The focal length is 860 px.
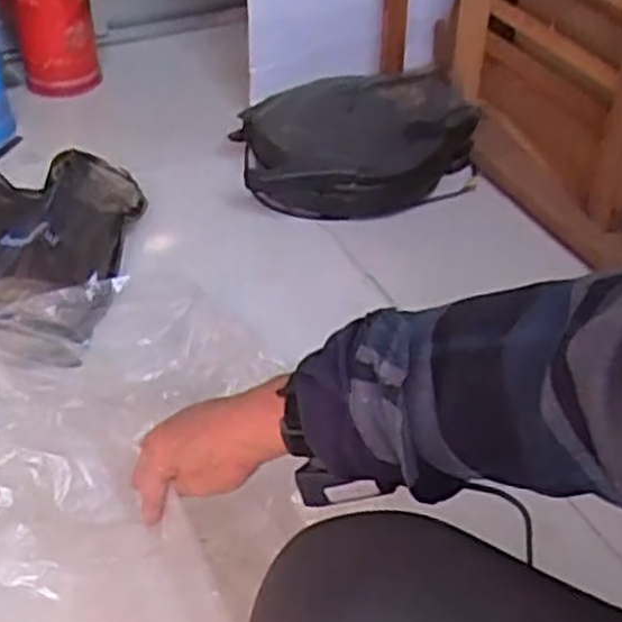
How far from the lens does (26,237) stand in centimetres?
121.0

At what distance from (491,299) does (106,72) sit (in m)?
1.343

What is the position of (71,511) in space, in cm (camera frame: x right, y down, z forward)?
(-19.6, 16.4, 68.0)

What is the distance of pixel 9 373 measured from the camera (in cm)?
105.2

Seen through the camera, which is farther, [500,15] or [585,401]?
[500,15]

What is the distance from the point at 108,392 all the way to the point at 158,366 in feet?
0.246

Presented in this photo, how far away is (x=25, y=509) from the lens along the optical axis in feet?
2.082

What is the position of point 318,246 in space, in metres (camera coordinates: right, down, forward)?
(0.011, -0.109, 1.478)

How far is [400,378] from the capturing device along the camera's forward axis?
452 millimetres

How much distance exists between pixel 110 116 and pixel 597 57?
0.847 meters

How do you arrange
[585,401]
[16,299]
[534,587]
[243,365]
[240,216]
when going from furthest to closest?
[240,216], [16,299], [243,365], [534,587], [585,401]

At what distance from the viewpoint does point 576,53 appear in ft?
4.227

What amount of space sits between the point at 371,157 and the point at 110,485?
861mm

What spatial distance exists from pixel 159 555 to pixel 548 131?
1.014 meters

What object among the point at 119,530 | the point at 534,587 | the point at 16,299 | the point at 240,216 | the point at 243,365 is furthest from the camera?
the point at 240,216

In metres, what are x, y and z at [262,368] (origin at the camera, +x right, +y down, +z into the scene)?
(-0.057, 0.068, 0.992)

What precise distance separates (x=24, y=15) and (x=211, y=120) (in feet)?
1.231

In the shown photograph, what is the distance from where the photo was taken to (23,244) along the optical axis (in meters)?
1.219

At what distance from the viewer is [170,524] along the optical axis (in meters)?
0.641

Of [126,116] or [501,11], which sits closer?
[501,11]

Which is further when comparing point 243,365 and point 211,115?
point 211,115

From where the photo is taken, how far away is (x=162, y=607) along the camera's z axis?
595 millimetres

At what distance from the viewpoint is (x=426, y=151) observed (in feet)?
4.828
